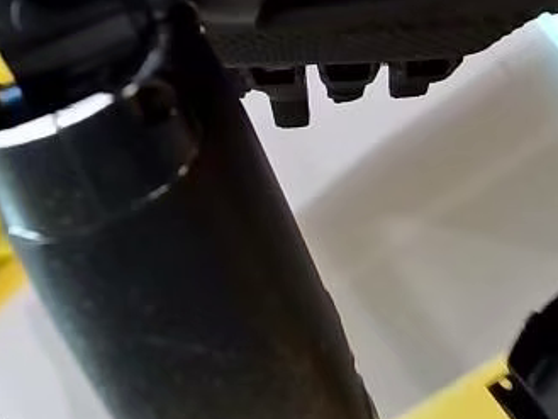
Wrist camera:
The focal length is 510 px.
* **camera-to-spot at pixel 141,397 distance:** 0.07 meters.
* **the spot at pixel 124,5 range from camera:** 0.05 meters.
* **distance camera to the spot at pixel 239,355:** 0.07 meters.
